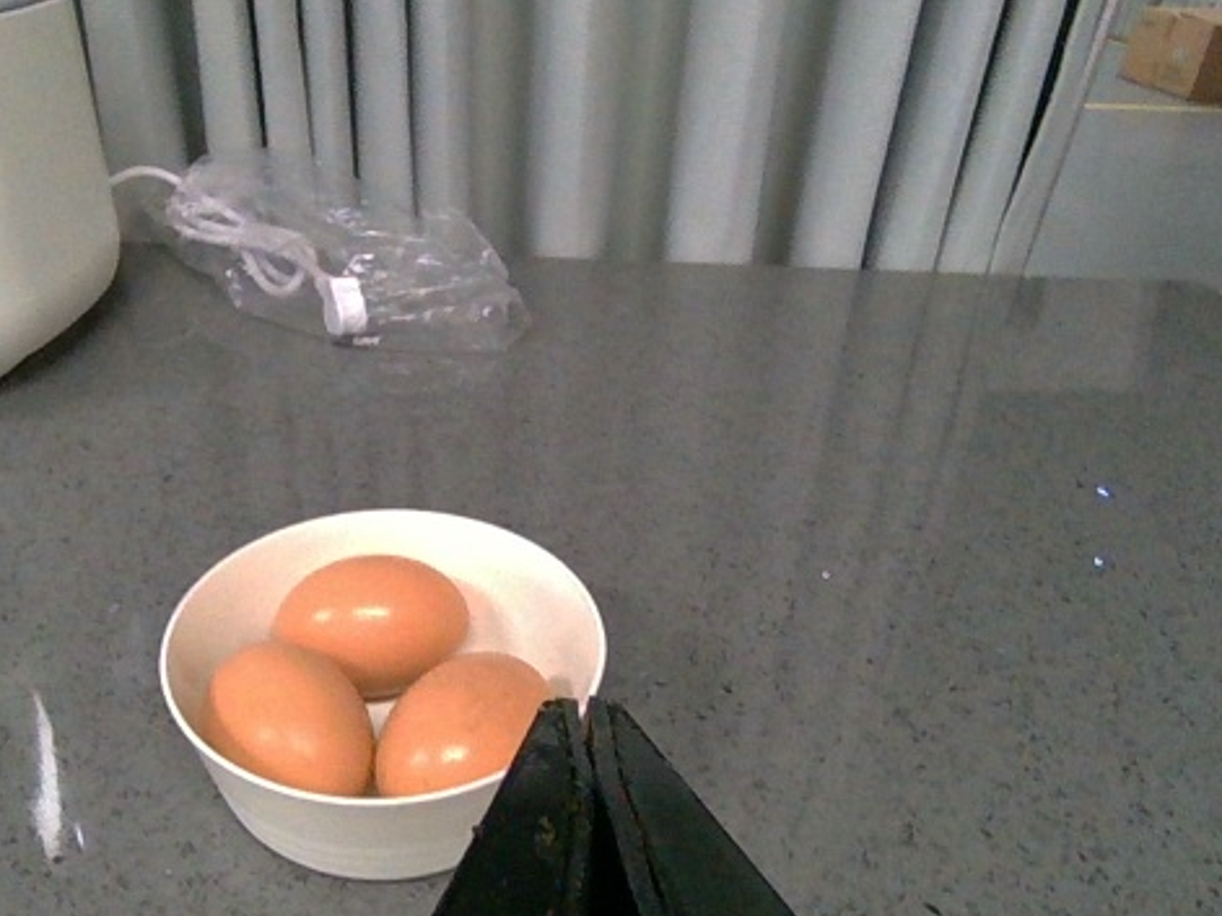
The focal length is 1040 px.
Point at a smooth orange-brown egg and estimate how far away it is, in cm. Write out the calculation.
Pixel: (457, 727)
Endpoints: (377, 747), (547, 691)
Apparent span = sqrt((547 - 377)**2 + (747 - 691)**2) = 179 px
True span ~ 4.7 cm
Depth = focal length * true span / apparent span = 1040 * 4.7 / 179 = 27.3 cm
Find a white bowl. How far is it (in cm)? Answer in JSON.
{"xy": [533, 605], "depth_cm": 31.5}
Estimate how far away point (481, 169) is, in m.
0.683
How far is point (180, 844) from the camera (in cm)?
27.9
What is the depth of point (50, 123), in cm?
48.4
